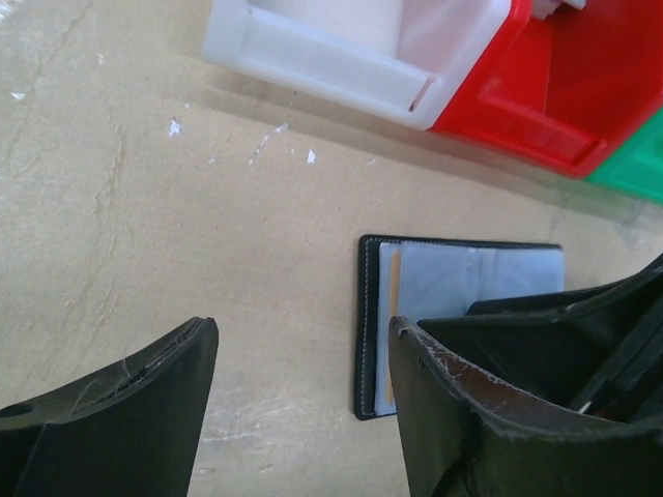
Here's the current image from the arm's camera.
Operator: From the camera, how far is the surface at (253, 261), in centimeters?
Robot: 22.7
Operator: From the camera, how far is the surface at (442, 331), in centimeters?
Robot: 21.8
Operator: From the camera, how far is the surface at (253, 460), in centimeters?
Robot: 22.6
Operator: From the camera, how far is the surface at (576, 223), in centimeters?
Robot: 32.6
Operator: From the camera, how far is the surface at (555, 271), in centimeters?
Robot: 31.0
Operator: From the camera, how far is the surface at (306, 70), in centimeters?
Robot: 20.2
